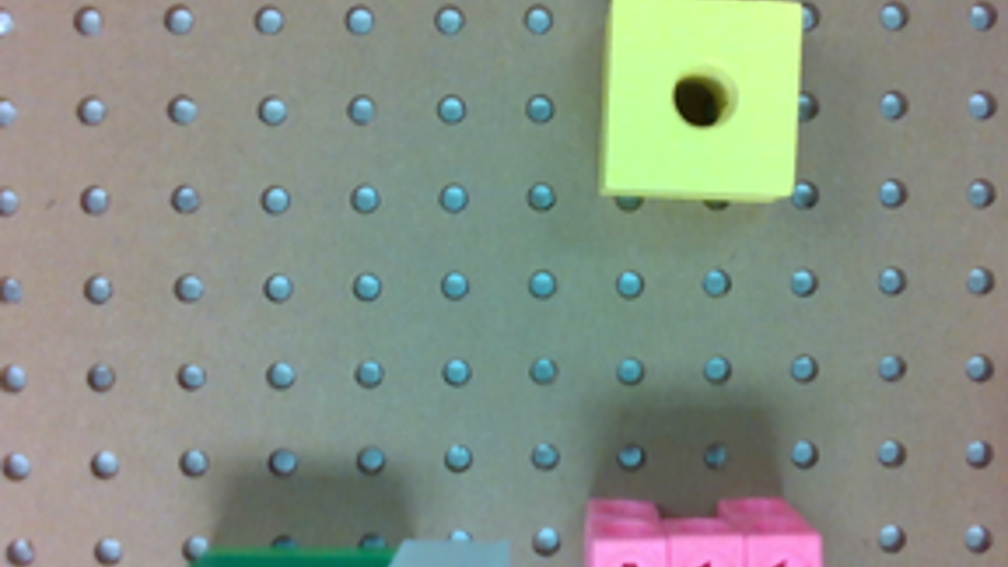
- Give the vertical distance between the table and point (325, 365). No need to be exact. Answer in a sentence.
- Its height is 0 cm.
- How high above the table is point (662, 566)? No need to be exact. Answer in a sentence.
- Its height is 4 cm.
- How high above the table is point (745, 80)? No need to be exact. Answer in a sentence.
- Its height is 3 cm.
